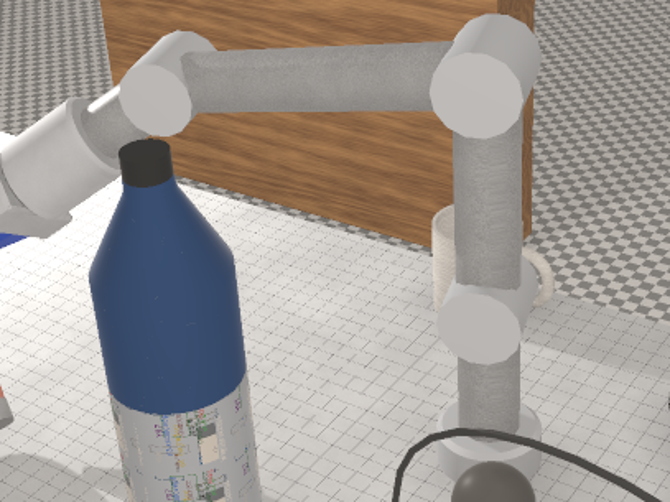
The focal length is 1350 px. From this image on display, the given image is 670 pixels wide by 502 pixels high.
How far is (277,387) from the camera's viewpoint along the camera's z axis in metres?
1.086

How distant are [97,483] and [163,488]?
0.171 meters

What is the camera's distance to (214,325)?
0.795 m

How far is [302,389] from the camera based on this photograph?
1.082 m

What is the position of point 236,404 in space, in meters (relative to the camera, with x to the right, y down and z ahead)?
(-0.061, 0.094, 0.836)

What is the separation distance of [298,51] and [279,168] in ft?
5.425

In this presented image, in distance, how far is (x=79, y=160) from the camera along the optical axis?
0.975 m

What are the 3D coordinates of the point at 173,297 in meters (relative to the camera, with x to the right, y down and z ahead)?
(-0.092, 0.026, 0.773)

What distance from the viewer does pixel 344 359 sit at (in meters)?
1.113

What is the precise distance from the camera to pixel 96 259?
0.798m

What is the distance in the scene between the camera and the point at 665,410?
3.392 ft

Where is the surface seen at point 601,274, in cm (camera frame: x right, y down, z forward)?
(45.4, 3.9, 232.9)

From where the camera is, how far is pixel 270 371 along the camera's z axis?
3.625 feet

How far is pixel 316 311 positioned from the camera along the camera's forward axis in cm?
117.5
